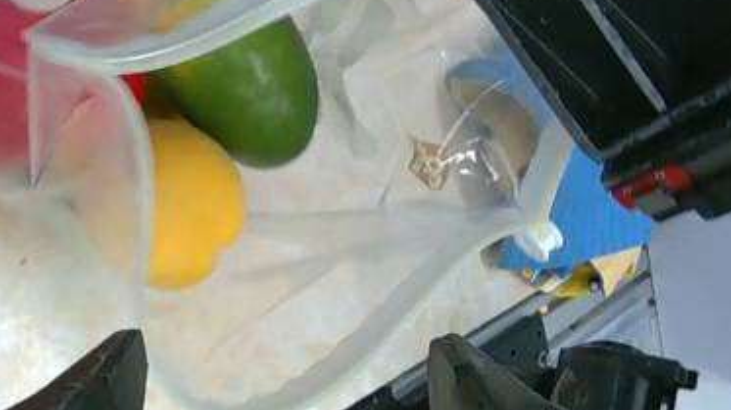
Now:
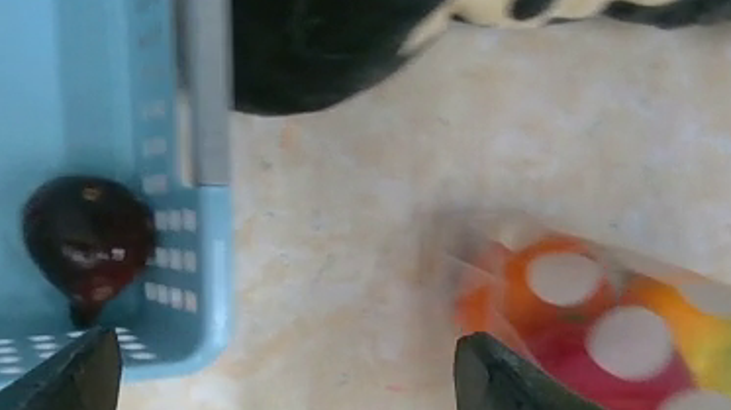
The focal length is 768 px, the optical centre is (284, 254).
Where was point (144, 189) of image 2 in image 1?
out of view
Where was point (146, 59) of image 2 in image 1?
out of view
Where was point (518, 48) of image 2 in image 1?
out of view
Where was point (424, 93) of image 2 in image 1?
out of view
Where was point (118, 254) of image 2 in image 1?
out of view
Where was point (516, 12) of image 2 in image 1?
out of view
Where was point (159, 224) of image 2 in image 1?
out of view
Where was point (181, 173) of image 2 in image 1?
out of view
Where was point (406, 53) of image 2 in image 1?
out of view
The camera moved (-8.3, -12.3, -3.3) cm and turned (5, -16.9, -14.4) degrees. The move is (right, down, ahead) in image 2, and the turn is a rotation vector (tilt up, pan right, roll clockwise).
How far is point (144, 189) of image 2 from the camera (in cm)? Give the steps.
In image 1: out of view, so can't triangulate
Estimated depth: about 31.6 cm
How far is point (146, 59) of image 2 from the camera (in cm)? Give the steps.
In image 1: out of view, so can't triangulate
Estimated depth: about 31.2 cm
